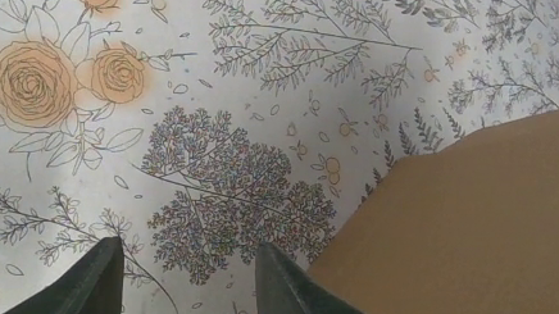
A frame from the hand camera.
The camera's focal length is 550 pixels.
L/R offset to the box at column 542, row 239 from the tips?

right by 134 mm

Determine if the end effector, advanced 20 mm along its pointing direction, would still be short of the box.

yes

